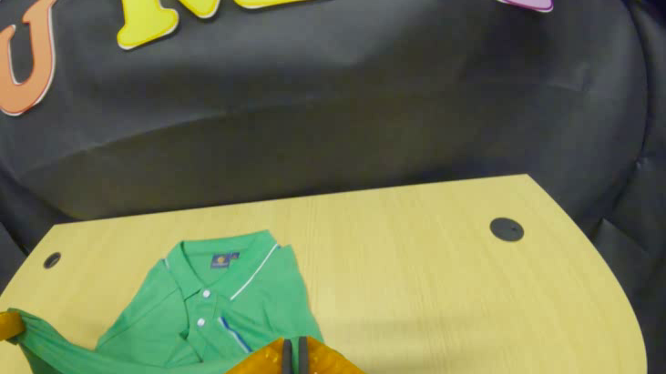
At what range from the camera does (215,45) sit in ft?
1.14

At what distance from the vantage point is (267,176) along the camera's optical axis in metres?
0.47

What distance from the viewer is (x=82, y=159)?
413 millimetres

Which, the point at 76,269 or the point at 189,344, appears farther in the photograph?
the point at 76,269

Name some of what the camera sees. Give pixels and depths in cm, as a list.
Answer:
- collar (224, 255): 37.9 cm

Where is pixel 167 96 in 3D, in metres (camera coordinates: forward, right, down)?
(0.379, -0.249, -0.169)

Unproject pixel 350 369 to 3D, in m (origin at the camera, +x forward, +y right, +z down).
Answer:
(0.097, 0.010, 0.084)

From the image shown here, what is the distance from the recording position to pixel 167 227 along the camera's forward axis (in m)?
0.46

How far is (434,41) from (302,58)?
0.19 m

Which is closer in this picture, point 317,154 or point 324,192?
point 317,154

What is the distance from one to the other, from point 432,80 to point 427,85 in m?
0.01

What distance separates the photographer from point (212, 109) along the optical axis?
39.9 centimetres

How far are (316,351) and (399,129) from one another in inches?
15.40

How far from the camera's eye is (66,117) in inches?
14.25

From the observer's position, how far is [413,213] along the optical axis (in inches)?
17.05

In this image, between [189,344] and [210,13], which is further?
[210,13]

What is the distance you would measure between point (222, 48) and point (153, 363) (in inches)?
18.35

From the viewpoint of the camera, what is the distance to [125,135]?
0.40m
